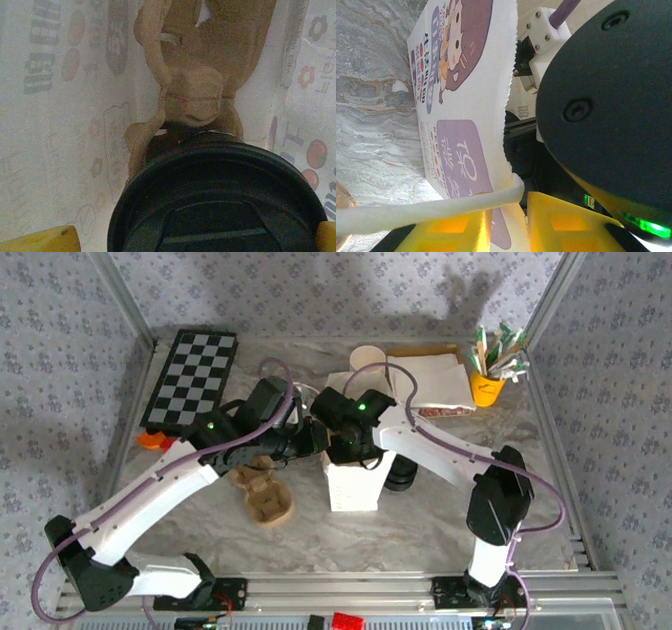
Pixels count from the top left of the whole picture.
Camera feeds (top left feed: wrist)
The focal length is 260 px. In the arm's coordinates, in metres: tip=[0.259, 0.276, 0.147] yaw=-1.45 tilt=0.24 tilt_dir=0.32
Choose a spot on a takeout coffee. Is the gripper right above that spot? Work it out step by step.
Takeout coffee: at (217, 235)
Spot straight below the gripper: (197, 237)
Error right in the picture ≈ 0.007 m
Error up in the picture ≈ 0.005 m
Picture right, in the arm's axes = (cos(yaw), sin(yaw)) = (cos(-1.45), sin(-1.45)) = (0.121, -0.993)
Picture up, in the arm's axes = (-sin(yaw), cos(yaw)) = (0.993, 0.121)
Move = error right × picture right + error up × picture up = 0.007 × (0.121, -0.993) + 0.005 × (0.993, 0.121) = (0.006, -0.006) m
Goal = tip + move = (0.259, 0.276) + (0.006, -0.006) = (0.265, 0.270) m
Distance to move = √(0.006² + (-0.006)²) = 0.008 m
Lined up (within 0.02 m)? 0.008 < 0.02, so yes
